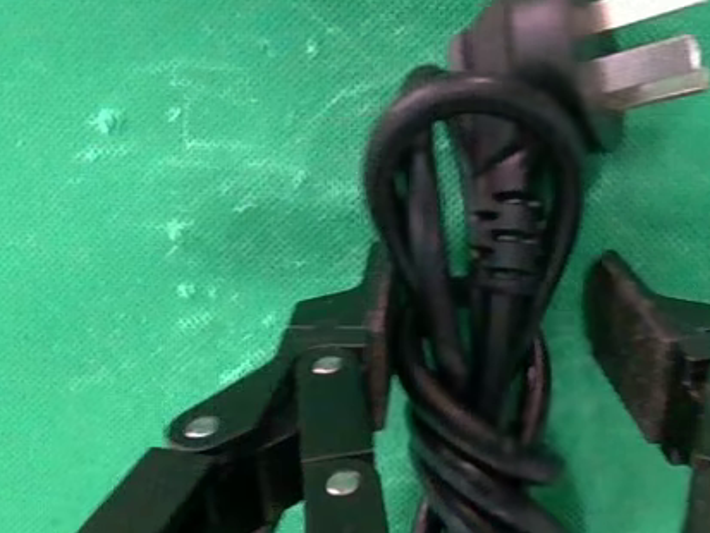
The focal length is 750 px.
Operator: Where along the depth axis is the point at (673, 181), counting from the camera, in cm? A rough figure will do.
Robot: 15 centimeters, roughly.
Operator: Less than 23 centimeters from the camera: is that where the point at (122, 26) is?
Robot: yep
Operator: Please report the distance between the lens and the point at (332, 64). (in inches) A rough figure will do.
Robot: Close to 6 inches.
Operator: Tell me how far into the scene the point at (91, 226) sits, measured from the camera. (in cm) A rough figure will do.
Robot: The camera is 18 centimeters from the point at (91, 226).
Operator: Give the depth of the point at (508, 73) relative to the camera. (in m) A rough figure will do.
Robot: That's 0.13 meters.
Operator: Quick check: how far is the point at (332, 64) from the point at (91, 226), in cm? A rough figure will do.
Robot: ~7 centimeters
